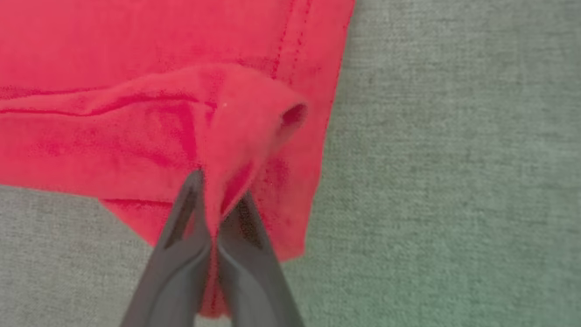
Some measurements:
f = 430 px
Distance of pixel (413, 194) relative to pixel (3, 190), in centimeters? 15.7 centimeters
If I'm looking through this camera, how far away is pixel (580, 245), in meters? 0.126 meters
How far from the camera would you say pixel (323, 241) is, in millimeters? 140 millimeters
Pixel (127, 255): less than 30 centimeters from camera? Yes
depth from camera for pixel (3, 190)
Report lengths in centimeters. 16.5 centimeters
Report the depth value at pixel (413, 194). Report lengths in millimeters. 135 millimeters
